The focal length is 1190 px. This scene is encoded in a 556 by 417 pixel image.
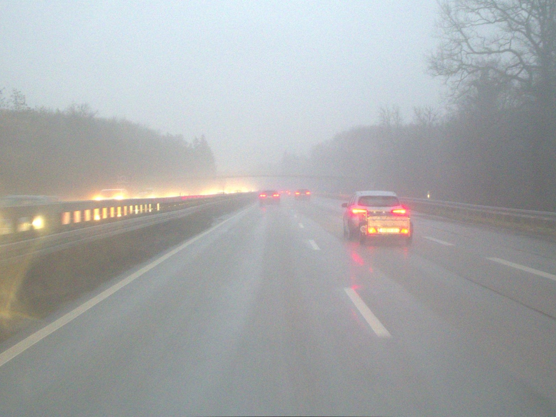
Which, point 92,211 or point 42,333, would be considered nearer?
point 42,333

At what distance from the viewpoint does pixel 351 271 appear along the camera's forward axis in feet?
105

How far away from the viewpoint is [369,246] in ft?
105

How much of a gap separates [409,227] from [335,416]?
2409 cm

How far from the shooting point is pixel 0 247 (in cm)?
1743

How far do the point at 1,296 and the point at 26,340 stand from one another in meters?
2.58

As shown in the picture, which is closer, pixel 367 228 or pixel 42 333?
pixel 42 333

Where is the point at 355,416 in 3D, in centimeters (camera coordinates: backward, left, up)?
(-803, -52, -139)

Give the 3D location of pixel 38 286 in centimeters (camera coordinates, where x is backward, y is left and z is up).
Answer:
(-1642, 330, -107)

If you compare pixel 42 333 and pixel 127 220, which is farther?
pixel 127 220

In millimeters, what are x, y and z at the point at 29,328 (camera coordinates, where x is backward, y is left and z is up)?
(-12979, 2708, -1298)

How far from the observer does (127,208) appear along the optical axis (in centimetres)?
3082

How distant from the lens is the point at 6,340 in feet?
38.1

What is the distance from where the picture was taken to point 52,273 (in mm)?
17636

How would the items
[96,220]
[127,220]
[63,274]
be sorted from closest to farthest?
1. [63,274]
2. [96,220]
3. [127,220]

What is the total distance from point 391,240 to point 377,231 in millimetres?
529

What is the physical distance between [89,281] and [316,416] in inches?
450

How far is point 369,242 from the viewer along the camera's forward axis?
31.9 meters

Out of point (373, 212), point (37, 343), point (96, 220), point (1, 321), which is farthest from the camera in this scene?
point (373, 212)

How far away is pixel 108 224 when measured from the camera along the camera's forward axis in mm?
27518

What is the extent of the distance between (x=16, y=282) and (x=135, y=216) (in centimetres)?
1540

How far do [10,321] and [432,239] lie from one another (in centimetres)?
1987

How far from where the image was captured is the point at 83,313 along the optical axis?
14.4m
